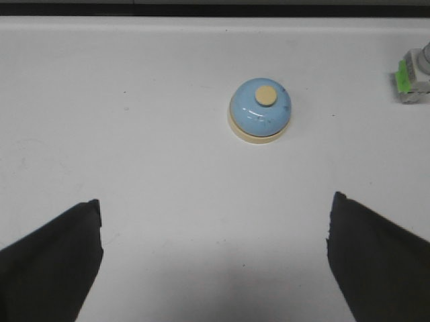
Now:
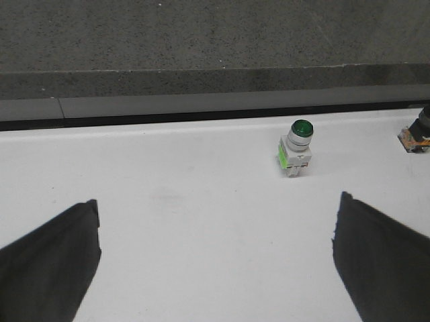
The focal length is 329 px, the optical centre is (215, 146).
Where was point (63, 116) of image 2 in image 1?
[133, 1]
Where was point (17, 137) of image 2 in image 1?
[82, 24]
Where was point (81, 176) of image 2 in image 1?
[156, 80]
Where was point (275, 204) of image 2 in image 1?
[382, 136]
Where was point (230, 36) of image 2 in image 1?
out of view
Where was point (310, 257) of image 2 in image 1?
[418, 205]
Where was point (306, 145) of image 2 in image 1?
out of view
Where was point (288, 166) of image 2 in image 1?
[410, 91]
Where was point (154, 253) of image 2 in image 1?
[236, 178]
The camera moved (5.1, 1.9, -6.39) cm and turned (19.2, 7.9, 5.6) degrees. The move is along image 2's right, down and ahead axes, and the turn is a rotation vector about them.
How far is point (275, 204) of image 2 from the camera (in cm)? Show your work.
Match in image 1: (382, 136)
Lens distortion: small
Corrected for the turn = (382, 136) rotated by (-19.2, -7.9, -5.6) degrees = (337, 232)
Parallax in x = 337 − 275 = 62 px
Pixels from centre = 337 − 215 = 122 px
Depth = (focal length × move right − pixels from centre × move ahead) / parallax = (329 × 5.1 − 122 × (-6.39)) / 62 = (1677.9 − (-779.58)) / 62 = 2457.48 / 62 = 39.6 cm
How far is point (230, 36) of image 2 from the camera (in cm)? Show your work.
Match in image 1: out of view, so can't triangulate
Depth ≈ 46.6 cm
